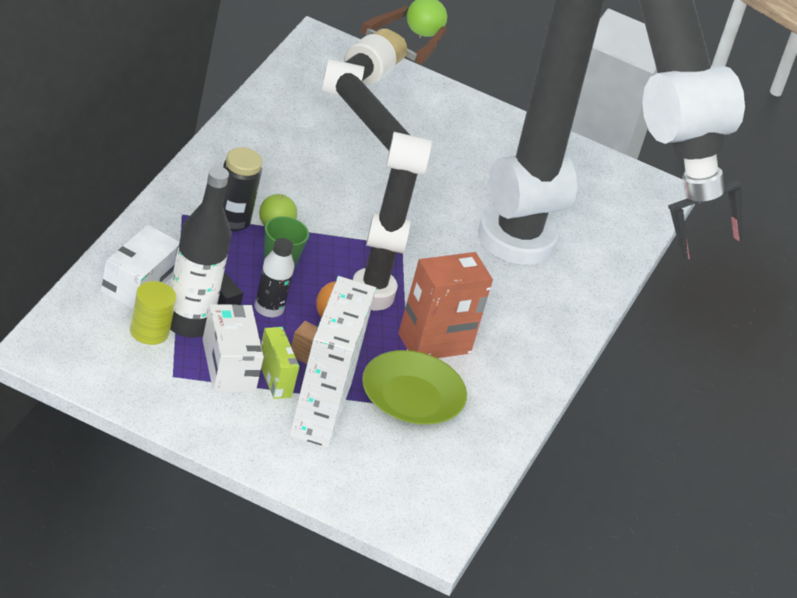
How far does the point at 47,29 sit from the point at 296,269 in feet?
1.826

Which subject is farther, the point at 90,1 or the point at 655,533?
the point at 655,533

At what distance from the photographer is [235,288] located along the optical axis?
13.856ft

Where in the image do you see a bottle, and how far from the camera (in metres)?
[201,258], 4.052 metres

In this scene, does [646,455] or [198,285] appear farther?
[646,455]

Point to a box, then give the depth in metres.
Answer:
(233, 348), 4.046 metres

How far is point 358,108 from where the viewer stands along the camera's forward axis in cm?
423.8

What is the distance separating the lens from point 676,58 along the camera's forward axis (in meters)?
3.852

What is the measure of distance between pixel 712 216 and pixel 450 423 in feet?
5.926

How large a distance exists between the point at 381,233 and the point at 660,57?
57.9cm

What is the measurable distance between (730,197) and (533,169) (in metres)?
0.488

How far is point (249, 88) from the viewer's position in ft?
15.329

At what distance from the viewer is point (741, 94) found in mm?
3843

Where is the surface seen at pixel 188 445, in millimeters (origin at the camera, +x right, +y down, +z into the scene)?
(-312, 218, 3979)

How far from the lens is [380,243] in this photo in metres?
4.211

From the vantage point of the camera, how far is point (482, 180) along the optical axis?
4.610 metres

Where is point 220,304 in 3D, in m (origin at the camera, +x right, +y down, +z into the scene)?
(-0.274, 0.009, 4.115)

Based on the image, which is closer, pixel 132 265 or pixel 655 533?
pixel 132 265

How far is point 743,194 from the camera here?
19.285 feet
